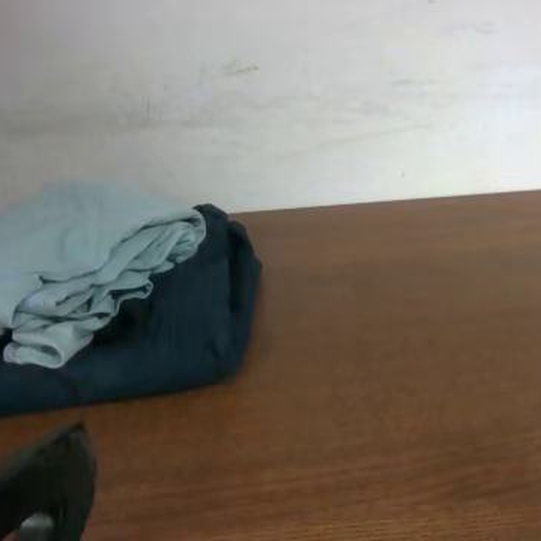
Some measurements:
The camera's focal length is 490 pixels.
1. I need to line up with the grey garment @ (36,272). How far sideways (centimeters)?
20 left
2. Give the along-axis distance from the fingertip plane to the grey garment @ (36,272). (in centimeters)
22
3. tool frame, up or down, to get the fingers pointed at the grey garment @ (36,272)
down
